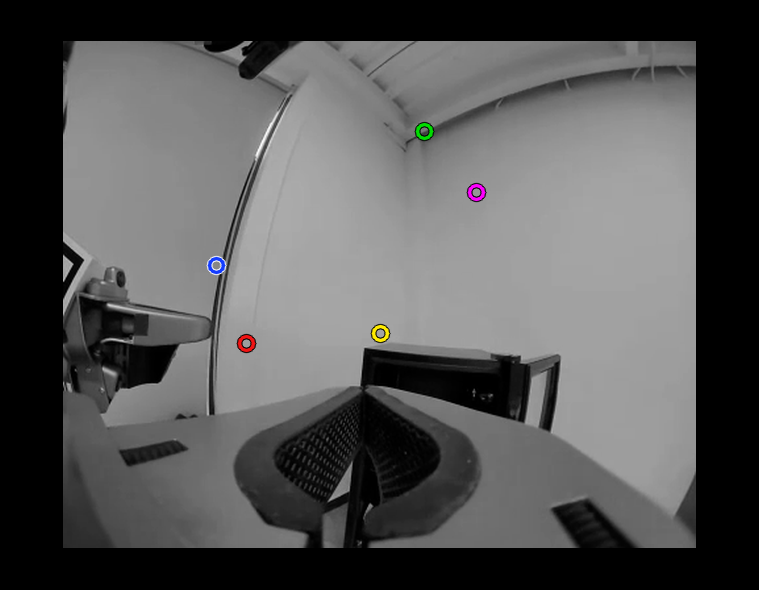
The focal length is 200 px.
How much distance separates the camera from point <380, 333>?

Roughly 1.158 metres.

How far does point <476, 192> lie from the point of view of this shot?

Roughly 1.166 metres.

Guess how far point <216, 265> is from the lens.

Roughly 0.712 metres.

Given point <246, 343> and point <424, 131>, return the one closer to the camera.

Point <246, 343>.

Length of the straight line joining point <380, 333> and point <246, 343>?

Roughly 0.726 metres.

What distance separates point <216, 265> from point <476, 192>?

Roughly 1.531 metres.

